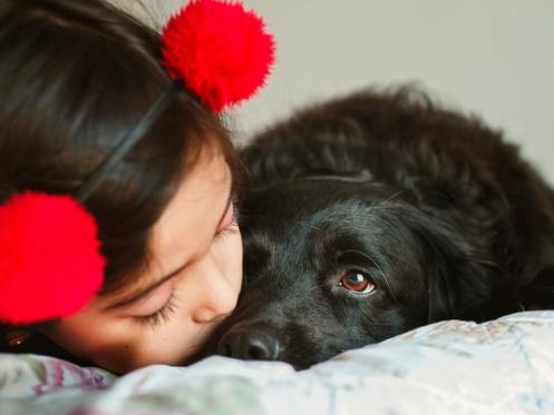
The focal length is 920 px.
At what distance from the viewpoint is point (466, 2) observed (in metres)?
1.83

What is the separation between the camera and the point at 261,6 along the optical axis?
205 cm

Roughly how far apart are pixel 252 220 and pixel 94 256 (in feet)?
1.80

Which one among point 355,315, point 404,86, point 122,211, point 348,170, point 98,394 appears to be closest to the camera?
point 98,394

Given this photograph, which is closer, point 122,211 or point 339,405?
point 339,405

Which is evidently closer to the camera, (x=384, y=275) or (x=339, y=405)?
(x=339, y=405)

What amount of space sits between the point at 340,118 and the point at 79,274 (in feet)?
3.08

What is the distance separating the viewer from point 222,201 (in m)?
0.85

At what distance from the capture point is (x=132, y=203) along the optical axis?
0.72m

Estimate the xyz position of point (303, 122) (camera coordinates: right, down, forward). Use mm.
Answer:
(45, -144, 1573)

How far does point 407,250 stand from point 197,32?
54cm

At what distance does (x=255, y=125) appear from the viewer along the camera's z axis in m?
1.81

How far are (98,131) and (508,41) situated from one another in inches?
48.6

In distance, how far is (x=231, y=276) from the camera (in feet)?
3.04

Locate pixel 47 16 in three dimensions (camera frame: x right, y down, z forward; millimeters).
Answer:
(-196, -163, 782)

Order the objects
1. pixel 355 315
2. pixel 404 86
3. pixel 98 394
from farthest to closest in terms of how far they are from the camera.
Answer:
pixel 404 86 → pixel 355 315 → pixel 98 394

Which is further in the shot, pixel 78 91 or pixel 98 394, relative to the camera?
pixel 78 91

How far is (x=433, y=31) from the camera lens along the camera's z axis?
74.5 inches

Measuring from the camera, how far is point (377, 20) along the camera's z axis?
197 centimetres

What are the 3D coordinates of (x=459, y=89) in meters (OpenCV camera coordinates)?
(0.37, -0.24, 1.88)

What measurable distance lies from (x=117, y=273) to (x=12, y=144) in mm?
131

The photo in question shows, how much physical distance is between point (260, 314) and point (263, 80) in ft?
0.93

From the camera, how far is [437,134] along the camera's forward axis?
4.82 feet
